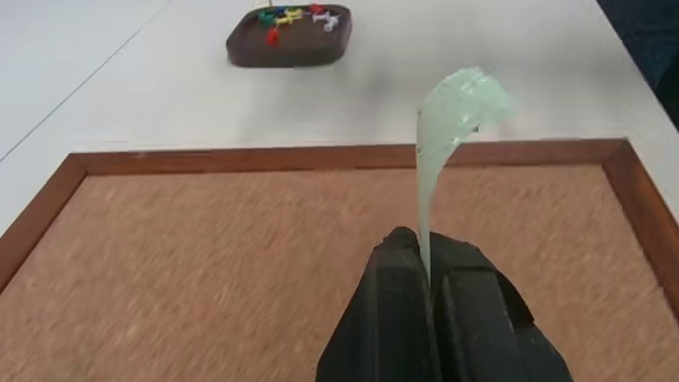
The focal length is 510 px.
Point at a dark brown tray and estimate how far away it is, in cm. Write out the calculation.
Position in the image: (287, 53)
Edges: (227, 39), (348, 34)
Size in the image = sqrt((348 - 227)^2 + (39 - 34)^2) = 121 px
Real size: about 9.2 cm
Distance from the camera = focal length * real size / size in the image = 510 * 9.2 / 121 = 38.8 cm
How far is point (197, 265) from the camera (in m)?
0.207
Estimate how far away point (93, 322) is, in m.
0.189
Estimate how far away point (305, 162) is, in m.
0.255
